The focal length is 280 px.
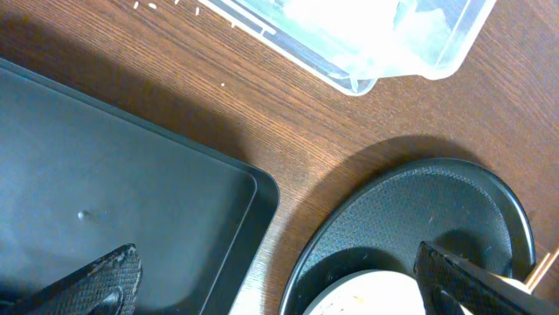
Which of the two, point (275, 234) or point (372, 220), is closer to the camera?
point (275, 234)

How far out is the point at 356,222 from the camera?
0.303 meters

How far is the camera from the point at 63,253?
0.224 m

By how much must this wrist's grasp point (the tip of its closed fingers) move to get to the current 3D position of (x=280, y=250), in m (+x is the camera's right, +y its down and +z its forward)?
(0.002, 0.059, 0.190)

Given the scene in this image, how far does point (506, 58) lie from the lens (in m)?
0.348

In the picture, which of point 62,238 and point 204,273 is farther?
point 204,273

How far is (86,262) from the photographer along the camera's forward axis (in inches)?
9.04

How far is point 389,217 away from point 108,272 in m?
0.294

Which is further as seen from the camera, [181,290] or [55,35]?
[181,290]

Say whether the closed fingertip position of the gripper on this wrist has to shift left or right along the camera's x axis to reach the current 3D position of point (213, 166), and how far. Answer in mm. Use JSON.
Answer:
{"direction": "left", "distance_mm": 58}

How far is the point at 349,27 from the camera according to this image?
26.6 cm

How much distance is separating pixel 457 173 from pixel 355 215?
140 millimetres

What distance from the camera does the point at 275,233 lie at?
281 millimetres

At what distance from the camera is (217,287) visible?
10.27 inches

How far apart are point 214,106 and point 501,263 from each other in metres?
0.426

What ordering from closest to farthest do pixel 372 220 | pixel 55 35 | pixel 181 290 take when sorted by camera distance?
pixel 55 35 → pixel 181 290 → pixel 372 220

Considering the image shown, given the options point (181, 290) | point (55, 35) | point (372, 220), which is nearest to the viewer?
point (55, 35)

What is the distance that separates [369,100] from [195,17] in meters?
0.185

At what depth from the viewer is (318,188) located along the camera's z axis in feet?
0.950

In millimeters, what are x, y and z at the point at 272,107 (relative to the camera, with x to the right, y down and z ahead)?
(-6, -48, 266)

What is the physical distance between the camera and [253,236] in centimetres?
25.1

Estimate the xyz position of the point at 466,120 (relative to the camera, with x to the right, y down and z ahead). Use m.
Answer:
(0.226, -0.046, 0.340)

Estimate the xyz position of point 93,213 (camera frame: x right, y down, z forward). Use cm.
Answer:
(-15.1, 4.5, 22.7)

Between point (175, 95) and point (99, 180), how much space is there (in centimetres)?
9.2

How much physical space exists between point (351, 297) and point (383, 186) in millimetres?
123

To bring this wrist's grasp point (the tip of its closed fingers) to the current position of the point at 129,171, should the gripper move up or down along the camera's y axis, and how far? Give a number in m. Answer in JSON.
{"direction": "up", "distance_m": 0.022}

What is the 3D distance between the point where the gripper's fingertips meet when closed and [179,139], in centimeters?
17.1
